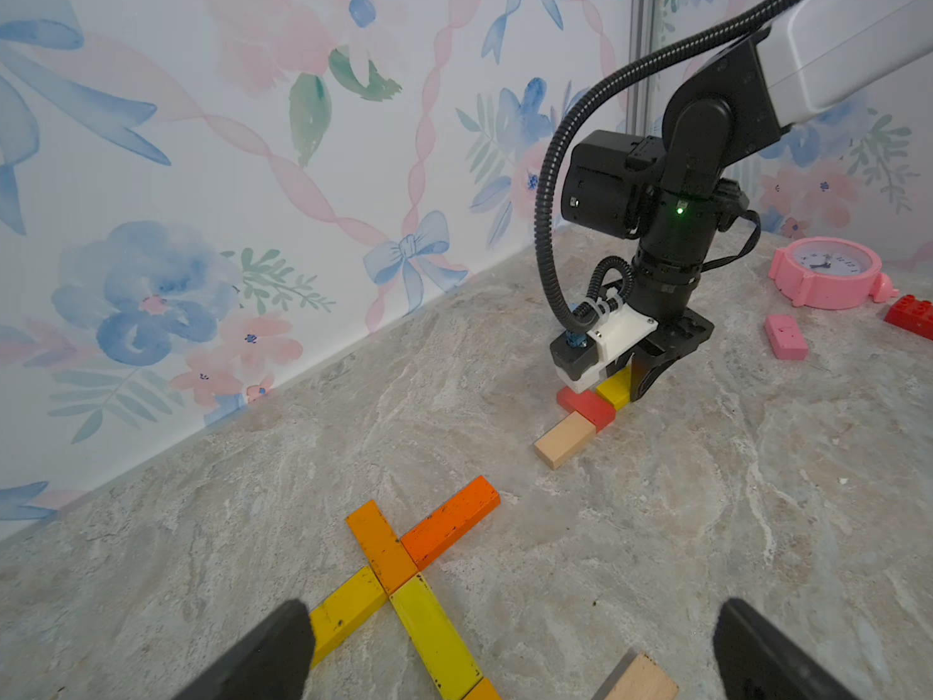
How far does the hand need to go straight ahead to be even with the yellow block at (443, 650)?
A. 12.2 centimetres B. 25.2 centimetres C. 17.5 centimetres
A.
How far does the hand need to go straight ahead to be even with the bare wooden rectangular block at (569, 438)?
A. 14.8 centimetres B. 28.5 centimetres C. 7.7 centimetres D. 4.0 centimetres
B.
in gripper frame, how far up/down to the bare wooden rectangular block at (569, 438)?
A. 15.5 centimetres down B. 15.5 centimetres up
A.
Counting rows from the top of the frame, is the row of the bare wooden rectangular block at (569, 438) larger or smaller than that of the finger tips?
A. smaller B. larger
A.
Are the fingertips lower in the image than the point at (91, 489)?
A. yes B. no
A.
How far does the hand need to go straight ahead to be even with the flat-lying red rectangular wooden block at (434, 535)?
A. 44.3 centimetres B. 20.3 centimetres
B.
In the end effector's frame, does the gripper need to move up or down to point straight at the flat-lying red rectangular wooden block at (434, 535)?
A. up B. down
B.
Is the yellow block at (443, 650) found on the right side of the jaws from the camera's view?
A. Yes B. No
B.
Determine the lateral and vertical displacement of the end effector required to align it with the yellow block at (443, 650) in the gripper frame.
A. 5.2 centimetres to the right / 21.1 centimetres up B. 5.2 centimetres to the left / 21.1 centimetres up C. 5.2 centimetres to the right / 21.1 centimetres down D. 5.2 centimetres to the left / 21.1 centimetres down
D.
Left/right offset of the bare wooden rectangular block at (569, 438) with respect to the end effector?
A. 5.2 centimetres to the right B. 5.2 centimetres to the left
A.
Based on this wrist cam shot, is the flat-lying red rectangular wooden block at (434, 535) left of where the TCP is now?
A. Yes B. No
A.
